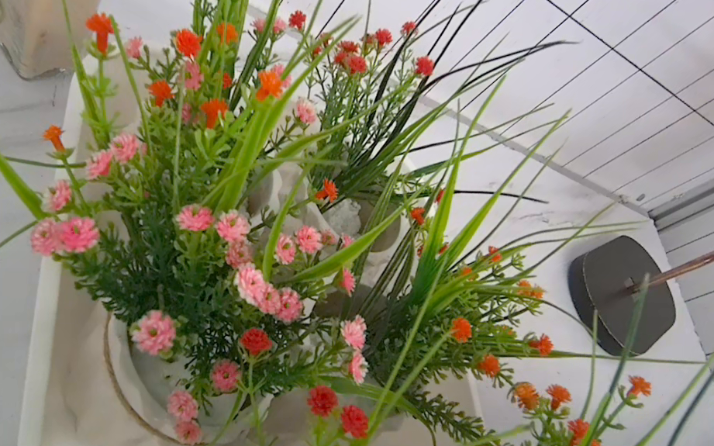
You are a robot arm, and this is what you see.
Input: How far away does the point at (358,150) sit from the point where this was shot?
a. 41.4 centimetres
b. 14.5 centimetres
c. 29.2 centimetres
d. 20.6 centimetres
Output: c
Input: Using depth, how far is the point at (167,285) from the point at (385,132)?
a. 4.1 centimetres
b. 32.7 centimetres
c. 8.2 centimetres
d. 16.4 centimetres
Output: d
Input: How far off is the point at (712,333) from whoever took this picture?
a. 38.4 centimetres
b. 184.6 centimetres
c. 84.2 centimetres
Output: c
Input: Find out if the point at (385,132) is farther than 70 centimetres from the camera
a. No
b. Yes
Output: a
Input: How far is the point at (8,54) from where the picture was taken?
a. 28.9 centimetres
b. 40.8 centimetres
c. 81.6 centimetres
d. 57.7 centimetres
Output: a
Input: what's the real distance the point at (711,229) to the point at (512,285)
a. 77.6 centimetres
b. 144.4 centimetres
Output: a
